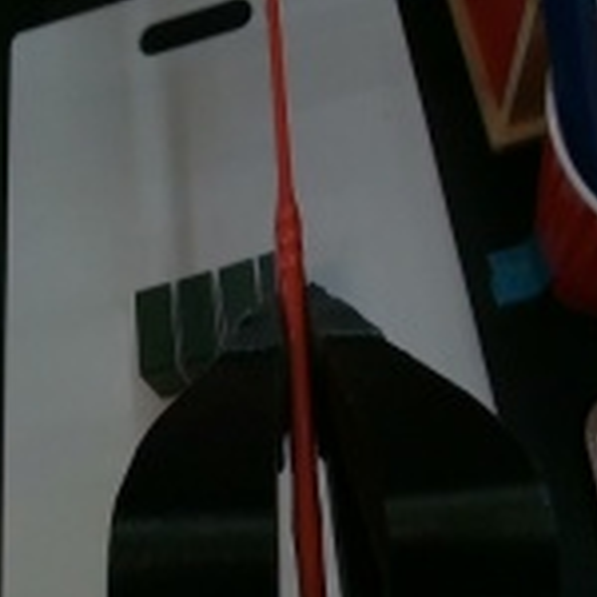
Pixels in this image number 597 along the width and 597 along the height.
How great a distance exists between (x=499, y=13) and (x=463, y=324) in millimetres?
130

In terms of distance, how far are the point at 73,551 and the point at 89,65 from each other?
9.91 inches

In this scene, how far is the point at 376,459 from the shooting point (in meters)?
0.080

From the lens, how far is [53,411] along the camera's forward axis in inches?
14.21

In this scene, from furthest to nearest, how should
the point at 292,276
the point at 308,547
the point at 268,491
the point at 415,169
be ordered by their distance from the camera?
the point at 415,169, the point at 292,276, the point at 308,547, the point at 268,491

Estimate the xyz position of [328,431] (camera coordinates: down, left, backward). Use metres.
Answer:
(0.018, -0.005, -0.115)

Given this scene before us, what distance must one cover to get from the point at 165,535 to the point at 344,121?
1.133 ft

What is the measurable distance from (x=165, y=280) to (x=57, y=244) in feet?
0.257

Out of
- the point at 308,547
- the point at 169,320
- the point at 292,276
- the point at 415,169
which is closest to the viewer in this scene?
the point at 308,547

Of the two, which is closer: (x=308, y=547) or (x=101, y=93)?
(x=308, y=547)

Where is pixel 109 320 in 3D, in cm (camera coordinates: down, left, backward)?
(1.0, 11.5, -37.5)

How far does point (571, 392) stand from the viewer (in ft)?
1.095

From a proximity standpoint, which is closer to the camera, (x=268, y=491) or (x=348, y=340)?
(x=268, y=491)

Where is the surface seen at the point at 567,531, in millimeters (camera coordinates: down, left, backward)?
(85, -131, -314)

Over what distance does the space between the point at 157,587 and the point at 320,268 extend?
0.993ft

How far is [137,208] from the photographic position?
1.300 feet

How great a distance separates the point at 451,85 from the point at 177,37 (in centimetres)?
19.2

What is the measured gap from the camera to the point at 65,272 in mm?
388

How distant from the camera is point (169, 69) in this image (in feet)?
1.400

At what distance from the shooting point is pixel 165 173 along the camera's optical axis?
1.317 ft

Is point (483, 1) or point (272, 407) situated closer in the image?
point (272, 407)

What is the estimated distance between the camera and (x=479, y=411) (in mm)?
87

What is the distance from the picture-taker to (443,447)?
8.0 centimetres
